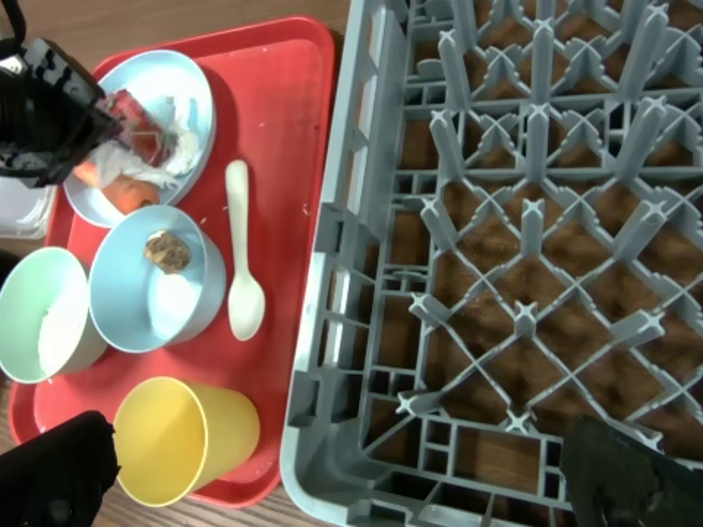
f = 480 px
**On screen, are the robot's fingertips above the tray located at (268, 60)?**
No.

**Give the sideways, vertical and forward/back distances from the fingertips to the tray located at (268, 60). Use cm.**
Left by 6.6 cm, up by 5.9 cm and forward by 40.5 cm.

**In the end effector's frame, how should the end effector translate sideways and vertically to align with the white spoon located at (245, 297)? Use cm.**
Left by 7.5 cm and down by 11.3 cm.

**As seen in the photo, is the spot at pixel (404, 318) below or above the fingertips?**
Above.

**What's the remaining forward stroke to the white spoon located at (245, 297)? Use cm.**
Approximately 26.2 cm.

